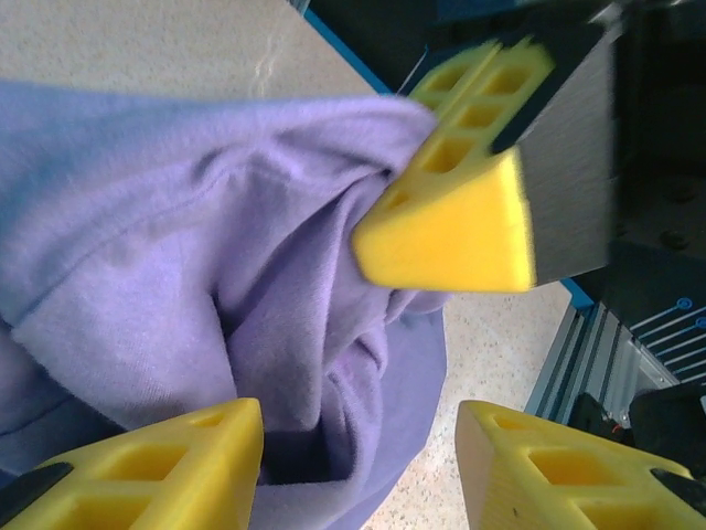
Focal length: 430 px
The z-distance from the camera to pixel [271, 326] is 102 millimetres.
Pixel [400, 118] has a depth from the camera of 94 millimetres.
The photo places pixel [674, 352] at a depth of 639 millimetres.
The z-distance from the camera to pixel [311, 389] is 107 millimetres.
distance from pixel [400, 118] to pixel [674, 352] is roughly 740 millimetres
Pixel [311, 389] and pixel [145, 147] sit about 67 millimetres from each other.
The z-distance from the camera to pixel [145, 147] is 73 millimetres.
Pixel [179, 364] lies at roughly 92 millimetres from the camera.
